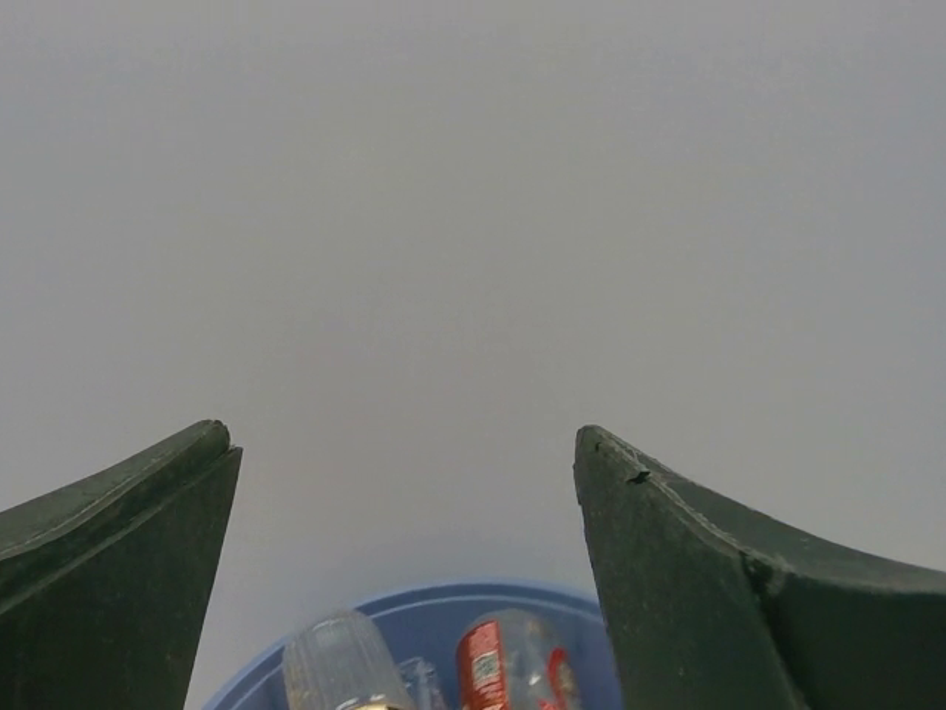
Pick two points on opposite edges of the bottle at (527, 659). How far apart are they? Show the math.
Physical span ≈ 5.4 cm
Edge pixels: (457, 659), (566, 659)
Span in the image = 566 - 457 = 109 px
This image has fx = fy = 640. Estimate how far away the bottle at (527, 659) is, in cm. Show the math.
Depth = focal length × physical span / span in the image = 640 × 5.4 / 109 = 31.7 cm
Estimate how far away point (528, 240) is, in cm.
35.5
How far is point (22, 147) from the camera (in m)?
0.312
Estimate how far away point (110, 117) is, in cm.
31.3
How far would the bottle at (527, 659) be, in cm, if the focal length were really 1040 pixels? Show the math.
Depth = focal length × physical span / span in the image = 1040 × 5.4 / 109 = 51.5 cm
